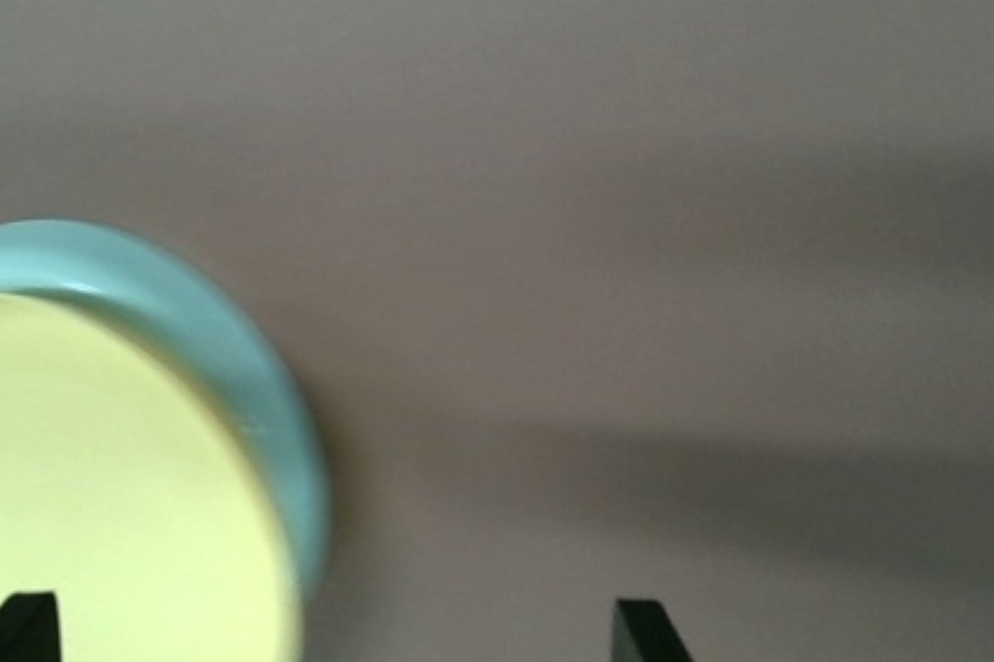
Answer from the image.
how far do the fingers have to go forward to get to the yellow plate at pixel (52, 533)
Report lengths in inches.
about 6.4 in
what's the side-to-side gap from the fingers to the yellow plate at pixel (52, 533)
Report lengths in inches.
left 4.4 in
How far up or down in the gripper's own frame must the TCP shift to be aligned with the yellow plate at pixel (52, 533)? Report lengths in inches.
down 1.9 in
